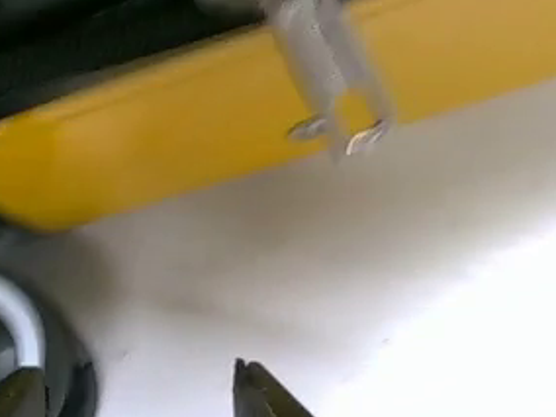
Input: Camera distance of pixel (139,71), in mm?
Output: roughly 134mm
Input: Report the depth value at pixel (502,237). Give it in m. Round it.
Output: roughly 0.22m
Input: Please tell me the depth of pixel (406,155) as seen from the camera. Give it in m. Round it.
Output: roughly 0.23m
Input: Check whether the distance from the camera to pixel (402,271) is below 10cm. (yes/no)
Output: no
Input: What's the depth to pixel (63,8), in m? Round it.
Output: roughly 0.12m
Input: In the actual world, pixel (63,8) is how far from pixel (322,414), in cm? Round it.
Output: roughly 13cm
